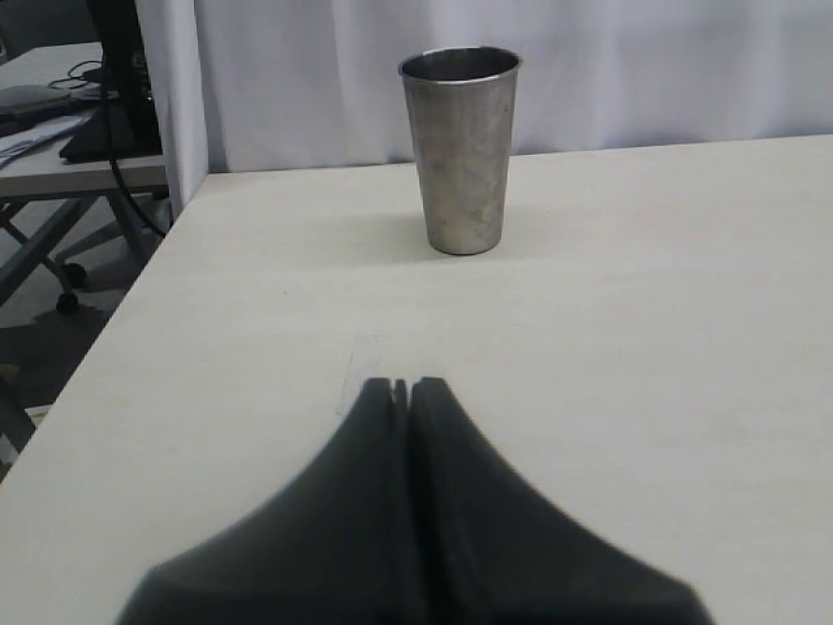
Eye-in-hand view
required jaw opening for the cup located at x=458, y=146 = 7.2 centimeters
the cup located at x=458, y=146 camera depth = 45.8 centimeters
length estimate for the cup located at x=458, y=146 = 15.9 centimeters
